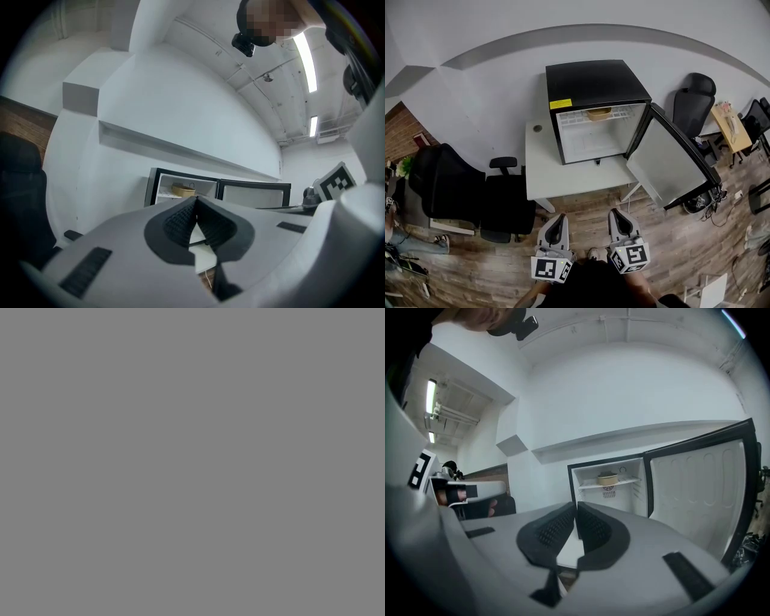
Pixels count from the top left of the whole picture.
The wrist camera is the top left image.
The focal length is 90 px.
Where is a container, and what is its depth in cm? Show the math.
Location: (182, 190)
Endpoints: (172, 191), (195, 191)
Apparent size = 195 - 172 = 23 px
Real size ≈ 14.0 cm
Distance = focal length * real size / apparent size = 90 * 14.0 / 23 = 54.8 cm
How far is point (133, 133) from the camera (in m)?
0.652
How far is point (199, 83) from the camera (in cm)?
106.6
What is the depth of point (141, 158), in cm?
73.8
